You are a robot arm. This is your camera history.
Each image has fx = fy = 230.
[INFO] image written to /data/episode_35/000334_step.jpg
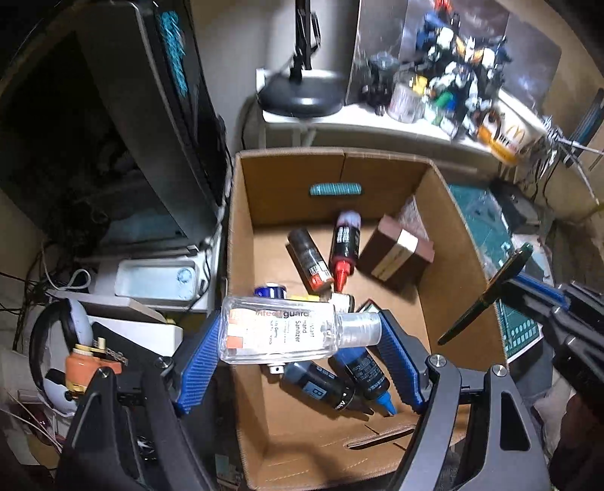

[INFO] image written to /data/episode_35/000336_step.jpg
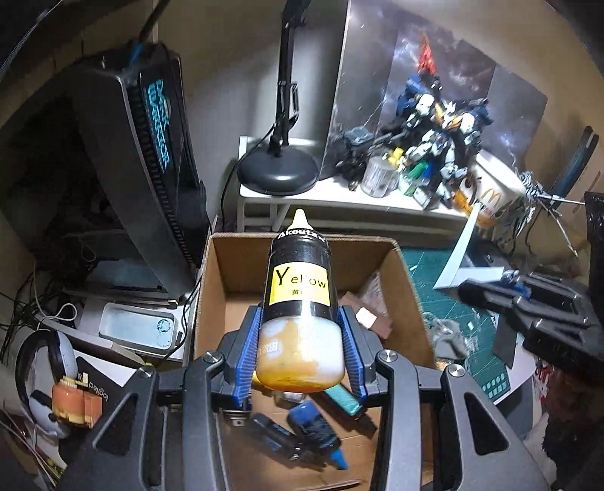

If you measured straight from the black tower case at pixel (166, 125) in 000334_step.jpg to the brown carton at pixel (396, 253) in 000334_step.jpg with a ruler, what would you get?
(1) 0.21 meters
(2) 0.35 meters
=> 2
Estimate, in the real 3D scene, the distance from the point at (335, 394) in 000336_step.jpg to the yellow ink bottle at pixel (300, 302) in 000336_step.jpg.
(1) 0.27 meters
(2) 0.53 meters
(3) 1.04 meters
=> 1
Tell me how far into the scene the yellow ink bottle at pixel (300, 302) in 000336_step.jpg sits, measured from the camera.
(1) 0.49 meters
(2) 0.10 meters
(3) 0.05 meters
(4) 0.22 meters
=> 2
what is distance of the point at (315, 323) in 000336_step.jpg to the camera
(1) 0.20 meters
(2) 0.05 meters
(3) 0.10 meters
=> 3
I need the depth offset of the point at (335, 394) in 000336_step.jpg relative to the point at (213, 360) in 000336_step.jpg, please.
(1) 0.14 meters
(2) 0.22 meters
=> 2
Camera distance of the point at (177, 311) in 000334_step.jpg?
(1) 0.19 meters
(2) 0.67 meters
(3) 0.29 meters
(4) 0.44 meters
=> 4
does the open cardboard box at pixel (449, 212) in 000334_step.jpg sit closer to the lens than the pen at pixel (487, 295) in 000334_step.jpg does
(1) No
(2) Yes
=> 1
